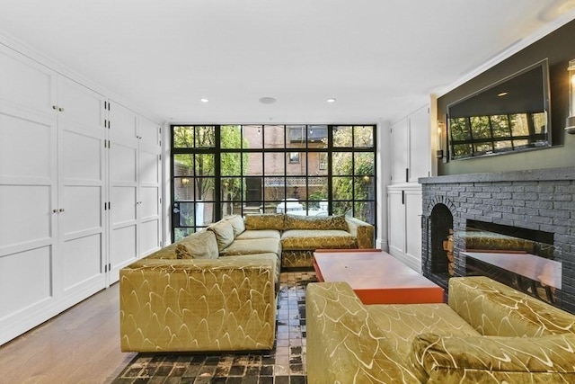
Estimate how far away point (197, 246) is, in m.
2.39
